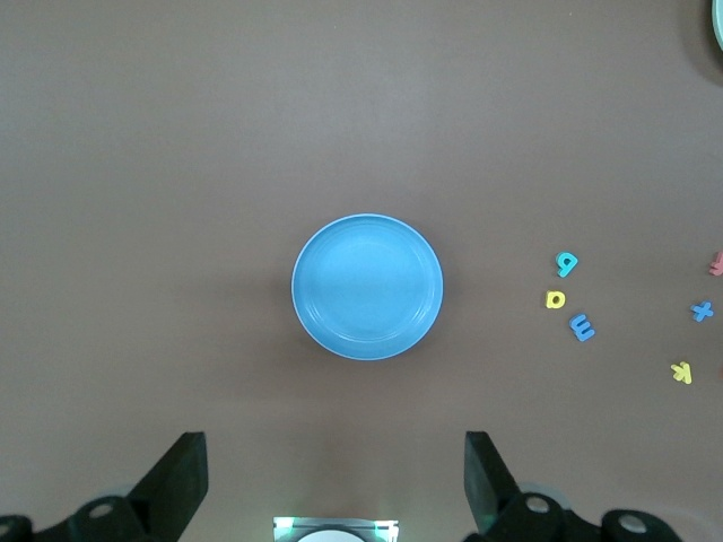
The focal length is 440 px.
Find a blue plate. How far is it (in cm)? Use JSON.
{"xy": [367, 273], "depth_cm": 58.9}
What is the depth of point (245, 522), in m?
0.677
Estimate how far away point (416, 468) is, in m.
0.662
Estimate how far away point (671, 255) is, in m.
0.599
